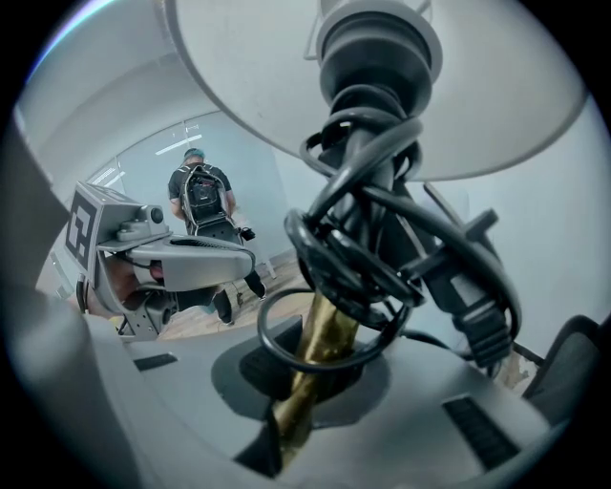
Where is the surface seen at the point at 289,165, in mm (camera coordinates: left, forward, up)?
(230, 1859, 1079)

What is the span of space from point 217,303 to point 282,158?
1992mm

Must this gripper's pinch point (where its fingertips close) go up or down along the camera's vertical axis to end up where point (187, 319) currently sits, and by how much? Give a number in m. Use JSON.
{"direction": "down", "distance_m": 0.904}

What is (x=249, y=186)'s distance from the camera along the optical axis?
1.79m

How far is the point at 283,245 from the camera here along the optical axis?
2.22 meters

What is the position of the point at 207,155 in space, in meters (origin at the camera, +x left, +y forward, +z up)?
(1.247, 1.448, 1.114)

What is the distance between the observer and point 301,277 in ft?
5.48

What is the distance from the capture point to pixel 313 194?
184.6cm

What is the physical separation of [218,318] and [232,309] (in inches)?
7.57

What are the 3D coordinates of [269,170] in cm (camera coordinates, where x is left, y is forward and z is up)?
(51.0, 185.9, 101.6)

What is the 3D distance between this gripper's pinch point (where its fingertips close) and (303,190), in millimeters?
1993

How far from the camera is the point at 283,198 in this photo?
2.05 m

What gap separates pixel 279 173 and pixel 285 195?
334 mm

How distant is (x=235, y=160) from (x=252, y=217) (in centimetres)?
79.1

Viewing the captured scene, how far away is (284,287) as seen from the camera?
158.3cm

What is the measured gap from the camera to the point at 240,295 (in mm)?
1599

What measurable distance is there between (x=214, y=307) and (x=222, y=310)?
0.26 meters

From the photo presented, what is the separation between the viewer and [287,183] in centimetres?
201.7

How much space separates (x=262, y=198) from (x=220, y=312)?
4.956 ft

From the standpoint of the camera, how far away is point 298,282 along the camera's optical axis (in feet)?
5.25
